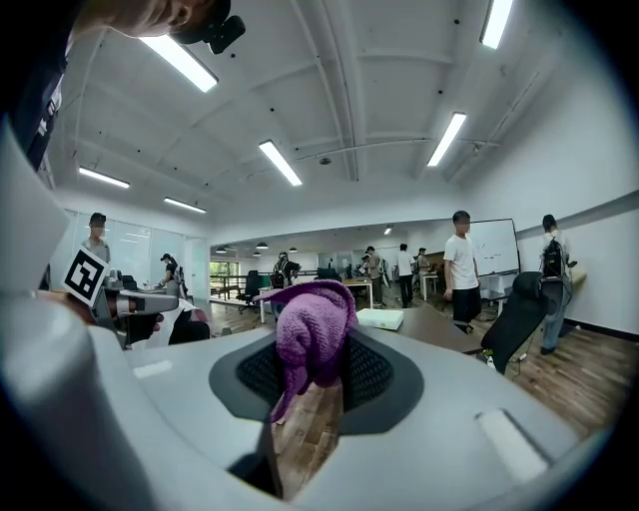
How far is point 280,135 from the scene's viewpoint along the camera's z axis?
2.500 meters

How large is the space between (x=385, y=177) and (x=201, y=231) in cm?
629.3

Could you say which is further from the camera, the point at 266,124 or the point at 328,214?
the point at 328,214

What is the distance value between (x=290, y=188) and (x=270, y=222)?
46.50 inches

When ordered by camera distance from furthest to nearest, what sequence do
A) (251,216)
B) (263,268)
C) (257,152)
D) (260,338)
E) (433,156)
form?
(263,268), (251,216), (257,152), (433,156), (260,338)

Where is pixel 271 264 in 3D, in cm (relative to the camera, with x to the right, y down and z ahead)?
(-177.0, 57.3, 529.5)

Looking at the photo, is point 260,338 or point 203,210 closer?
point 260,338

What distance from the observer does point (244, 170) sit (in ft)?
11.357

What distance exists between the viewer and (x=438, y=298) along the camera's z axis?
3.486 metres

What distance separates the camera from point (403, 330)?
2.590 ft

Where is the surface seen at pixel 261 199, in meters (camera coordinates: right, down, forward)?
(-1.887, -1.606, 4.530)

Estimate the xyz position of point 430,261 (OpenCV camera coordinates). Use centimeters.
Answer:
(371.2, 43.1, 439.1)

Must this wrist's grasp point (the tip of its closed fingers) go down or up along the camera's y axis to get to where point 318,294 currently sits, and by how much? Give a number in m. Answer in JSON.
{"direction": "up", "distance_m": 0.024}

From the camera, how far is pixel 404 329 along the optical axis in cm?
80.1

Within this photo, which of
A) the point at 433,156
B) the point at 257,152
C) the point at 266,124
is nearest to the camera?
the point at 433,156

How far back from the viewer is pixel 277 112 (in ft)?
6.491

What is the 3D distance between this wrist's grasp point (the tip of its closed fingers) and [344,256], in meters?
5.017

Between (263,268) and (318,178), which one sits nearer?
(318,178)

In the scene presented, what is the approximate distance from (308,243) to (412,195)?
3643 millimetres

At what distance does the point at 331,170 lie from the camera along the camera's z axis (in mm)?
3594

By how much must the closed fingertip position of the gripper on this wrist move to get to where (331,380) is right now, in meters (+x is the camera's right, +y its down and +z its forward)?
(0.015, 0.036, -0.024)

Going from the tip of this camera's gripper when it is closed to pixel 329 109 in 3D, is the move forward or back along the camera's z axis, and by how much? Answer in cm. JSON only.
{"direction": "forward", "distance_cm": 185.1}

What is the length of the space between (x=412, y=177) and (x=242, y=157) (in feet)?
14.074

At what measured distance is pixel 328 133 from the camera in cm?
248.4

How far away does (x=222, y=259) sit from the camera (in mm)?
5374

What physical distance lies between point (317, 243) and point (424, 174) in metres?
3.928

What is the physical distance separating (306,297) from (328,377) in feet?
0.186
